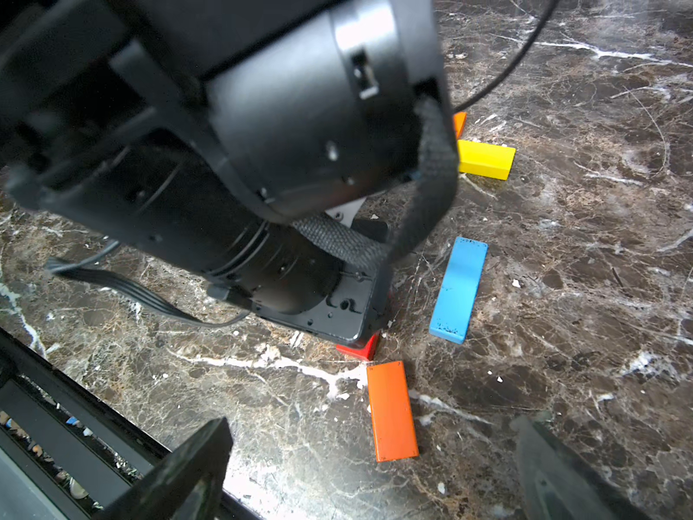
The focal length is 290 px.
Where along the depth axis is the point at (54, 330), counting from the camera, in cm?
34.0 centimetres from the camera.
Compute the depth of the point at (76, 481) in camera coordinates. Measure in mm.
Close to 258 millimetres.
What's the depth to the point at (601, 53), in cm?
I'd estimate 34.6 centimetres.
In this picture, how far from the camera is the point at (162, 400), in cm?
Approximately 27.1 centimetres.
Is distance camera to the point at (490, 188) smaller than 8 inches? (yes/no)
no
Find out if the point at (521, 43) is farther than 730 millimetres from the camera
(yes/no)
no
